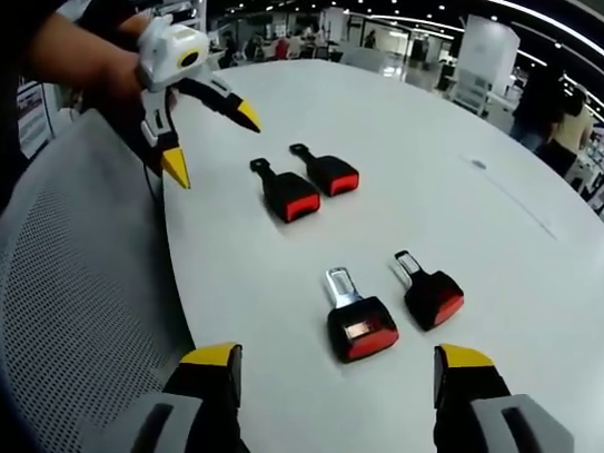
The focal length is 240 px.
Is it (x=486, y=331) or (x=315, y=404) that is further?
(x=486, y=331)

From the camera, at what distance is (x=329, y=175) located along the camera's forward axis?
304 mm

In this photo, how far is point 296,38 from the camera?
12.898ft

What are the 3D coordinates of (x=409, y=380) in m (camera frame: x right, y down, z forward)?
(0.092, 0.138, 0.162)

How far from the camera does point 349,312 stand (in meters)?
0.18

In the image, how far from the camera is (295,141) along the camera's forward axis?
0.44m

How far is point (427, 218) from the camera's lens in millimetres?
299

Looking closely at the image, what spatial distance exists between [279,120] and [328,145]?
0.549 ft

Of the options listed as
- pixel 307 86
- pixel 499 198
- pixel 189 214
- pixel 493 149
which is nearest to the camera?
pixel 189 214

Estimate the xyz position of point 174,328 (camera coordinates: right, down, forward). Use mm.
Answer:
(-136, 104, 203)

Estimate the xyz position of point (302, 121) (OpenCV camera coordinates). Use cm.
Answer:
(-0.4, -24.4, 51.5)

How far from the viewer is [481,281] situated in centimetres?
22.8

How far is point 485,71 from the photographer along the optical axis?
253.4 centimetres

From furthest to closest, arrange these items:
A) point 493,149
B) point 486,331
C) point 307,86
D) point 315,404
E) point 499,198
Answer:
1. point 307,86
2. point 493,149
3. point 499,198
4. point 486,331
5. point 315,404

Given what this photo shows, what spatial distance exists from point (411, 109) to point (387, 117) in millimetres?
175

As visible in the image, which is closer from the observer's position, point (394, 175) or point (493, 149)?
point (394, 175)

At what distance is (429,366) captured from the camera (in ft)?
0.55

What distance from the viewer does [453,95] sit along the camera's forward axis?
2364 mm

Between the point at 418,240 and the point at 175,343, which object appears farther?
the point at 418,240

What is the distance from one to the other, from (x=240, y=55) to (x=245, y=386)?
5415 millimetres

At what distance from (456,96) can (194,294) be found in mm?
3535

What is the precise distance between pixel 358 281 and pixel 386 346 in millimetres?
77

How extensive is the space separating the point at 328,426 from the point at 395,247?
208 millimetres
